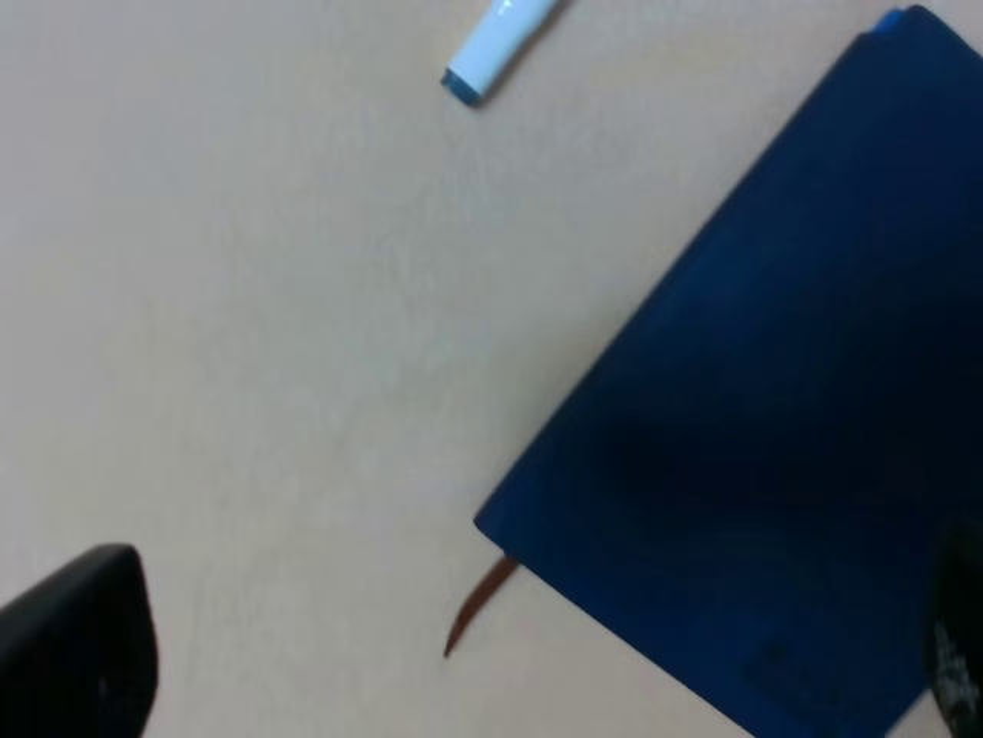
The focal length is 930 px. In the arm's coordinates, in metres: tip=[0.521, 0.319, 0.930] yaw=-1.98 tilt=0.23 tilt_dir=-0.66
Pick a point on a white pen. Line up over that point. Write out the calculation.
White pen: at (503, 31)
Where the gripper would land: (475, 365)
Error right in the picture ≈ 0.009 m
Error up in the picture ≈ 0.101 m
Picture right, in the arm's axes = (cos(yaw), sin(yaw)) = (cos(-1.98), sin(-1.98)) = (-0.398, -0.917)
Picture up, in the arm's axes = (-sin(yaw), cos(yaw)) = (0.917, -0.398)
Move = error right * picture right + error up * picture up = 0.009 * (-0.398, -0.917) + 0.101 * (0.917, -0.398) = (0.089, -0.048) m
New position = tip + move = (0.521, 0.319) + (0.089, -0.048) = (0.610, 0.271) m
Length of the move = sqrt(0.089^2 + (-0.048)^2) = 0.101 m
Already lined up (within 0.02 m)? 0.101 >= 0.02, so no
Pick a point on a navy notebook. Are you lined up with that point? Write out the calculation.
Navy notebook: at (745, 485)
Where the gripper would land: (475, 365)
Error right in the picture ≈ 0.087 m
Error up in the picture ≈ -0.039 m
Picture right, in the arm's axes = (cos(yaw), sin(yaw)) = (cos(-1.98), sin(-1.98)) = (-0.398, -0.917)
Picture up, in the arm's axes = (-sin(yaw), cos(yaw)) = (0.917, -0.398)
Move = error right * picture right + error up * picture up = 0.087 * (-0.398, -0.917) + (-0.039) * (0.917, -0.398) = (-0.070, -0.064) m
New position = tip + move = (0.521, 0.319) + (-0.070, -0.064) = (0.451, 0.255) m
Length of the move = sqrt((-0.070)^2 + (-0.064)^2) = 0.095 m
Lined up (within 0.02 m)? 0.095 >= 0.02, so no
